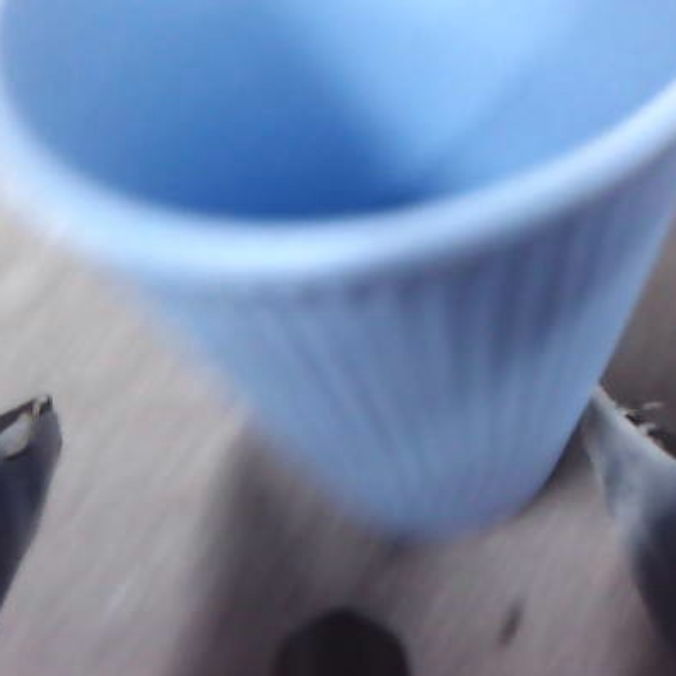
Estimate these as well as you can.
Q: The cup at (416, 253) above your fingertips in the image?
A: yes
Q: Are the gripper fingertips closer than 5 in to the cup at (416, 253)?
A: yes
